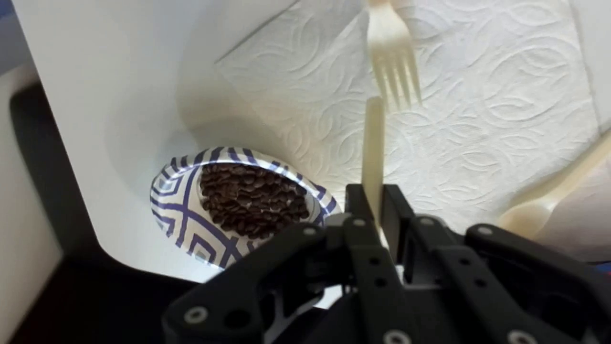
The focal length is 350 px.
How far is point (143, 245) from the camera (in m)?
0.369
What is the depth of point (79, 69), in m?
0.233
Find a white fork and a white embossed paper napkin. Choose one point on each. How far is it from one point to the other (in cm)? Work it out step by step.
White fork: at (389, 37), depth ≈ 19.3 cm
White embossed paper napkin: at (503, 124), depth ≈ 22.8 cm
Offset in the image plane ≈ 9.3 cm
Depth offset = 22.8 - 19.3 = 3.5 cm
Total distance = √(offset in the image plane² + depth offset²) = √(9.3² + 3.5²) = 9.9 cm
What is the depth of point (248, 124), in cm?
24.7
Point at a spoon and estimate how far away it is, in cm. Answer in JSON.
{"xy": [522, 220], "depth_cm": 27.3}
